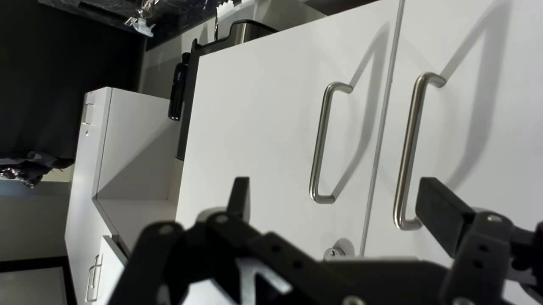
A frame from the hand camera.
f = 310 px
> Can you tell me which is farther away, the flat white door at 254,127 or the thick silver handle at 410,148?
flat white door
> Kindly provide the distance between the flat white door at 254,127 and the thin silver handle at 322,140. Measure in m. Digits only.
0.147
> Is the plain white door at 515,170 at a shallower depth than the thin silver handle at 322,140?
Yes.
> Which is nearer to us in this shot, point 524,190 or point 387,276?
point 387,276
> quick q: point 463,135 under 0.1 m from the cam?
No.
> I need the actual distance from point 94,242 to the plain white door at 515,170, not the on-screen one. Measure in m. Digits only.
1.217
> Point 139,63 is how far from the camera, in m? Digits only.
2.087
